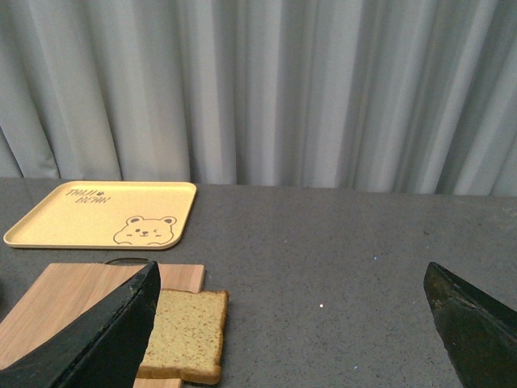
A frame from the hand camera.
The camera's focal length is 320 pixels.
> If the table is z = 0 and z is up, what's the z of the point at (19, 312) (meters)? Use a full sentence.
Relative to the table, the height of the point at (19, 312) is 0.015 meters.
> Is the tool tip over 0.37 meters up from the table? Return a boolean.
false
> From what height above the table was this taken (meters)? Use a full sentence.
The camera is 0.351 meters above the table.
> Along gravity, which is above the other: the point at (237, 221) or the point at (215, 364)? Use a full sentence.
Of the point at (237, 221) and the point at (215, 364), the point at (215, 364) is higher.
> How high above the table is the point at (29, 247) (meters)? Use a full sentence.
The point at (29, 247) is 0.000 meters above the table.
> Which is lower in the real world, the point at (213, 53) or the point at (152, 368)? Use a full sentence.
The one that's lower is the point at (152, 368).
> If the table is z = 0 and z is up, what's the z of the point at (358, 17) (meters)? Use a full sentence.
Relative to the table, the height of the point at (358, 17) is 0.352 meters.
